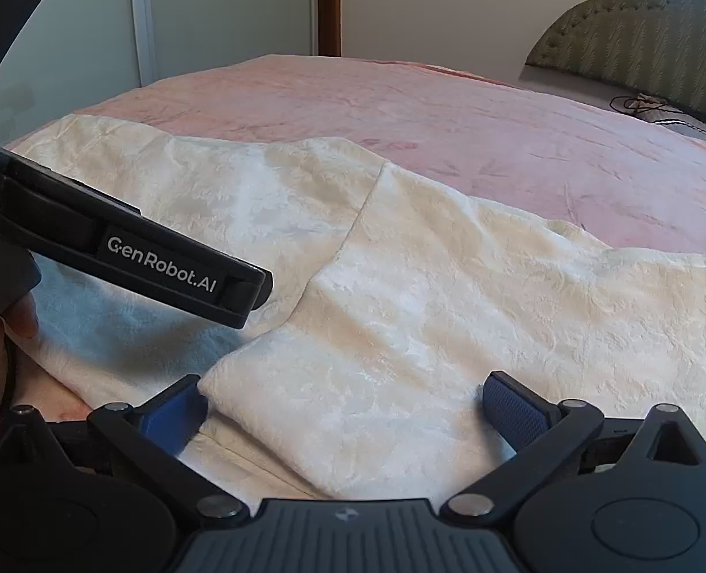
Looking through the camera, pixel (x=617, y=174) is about 35.1cm away.
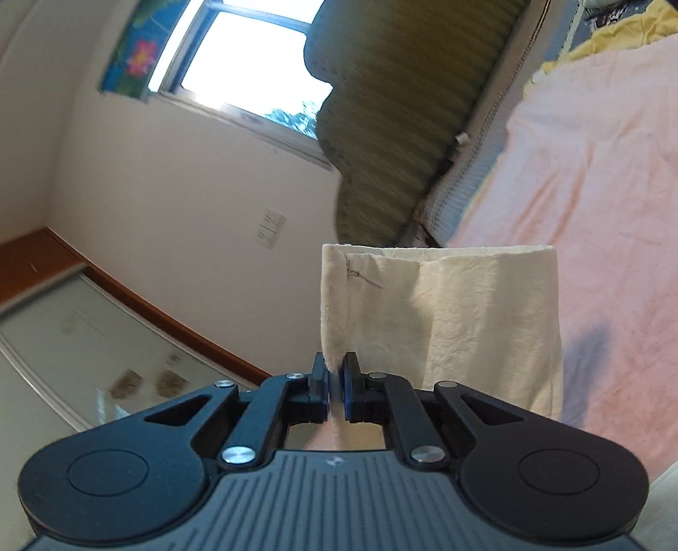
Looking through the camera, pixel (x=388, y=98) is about 114.3cm away.
